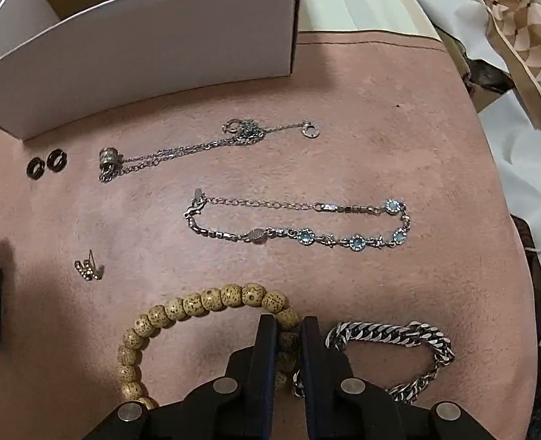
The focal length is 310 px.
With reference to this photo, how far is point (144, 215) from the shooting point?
0.139 m

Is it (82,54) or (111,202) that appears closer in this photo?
(82,54)

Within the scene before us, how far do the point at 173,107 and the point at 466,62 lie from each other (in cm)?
57.3

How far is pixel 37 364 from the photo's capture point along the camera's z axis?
12.1 centimetres

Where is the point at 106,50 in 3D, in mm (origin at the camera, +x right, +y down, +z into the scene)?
(-75, -79, 112)

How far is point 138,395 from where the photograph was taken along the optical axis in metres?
0.115

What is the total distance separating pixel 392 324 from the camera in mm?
125

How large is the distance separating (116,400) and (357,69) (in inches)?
8.46

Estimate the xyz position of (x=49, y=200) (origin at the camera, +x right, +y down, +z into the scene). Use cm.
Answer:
(-12.5, -1.4, 14.3)

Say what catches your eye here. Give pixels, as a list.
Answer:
- tan wooden bead bracelet (209, 299)

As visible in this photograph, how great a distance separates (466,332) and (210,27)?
0.603ft

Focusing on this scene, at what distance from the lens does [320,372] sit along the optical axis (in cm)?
7.9

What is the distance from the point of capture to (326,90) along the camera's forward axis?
0.153m

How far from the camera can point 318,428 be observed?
0.197 feet

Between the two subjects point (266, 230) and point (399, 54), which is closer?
point (266, 230)

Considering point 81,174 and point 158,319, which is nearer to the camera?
point 158,319

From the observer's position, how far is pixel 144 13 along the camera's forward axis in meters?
0.098

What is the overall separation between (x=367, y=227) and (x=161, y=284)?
0.317 feet
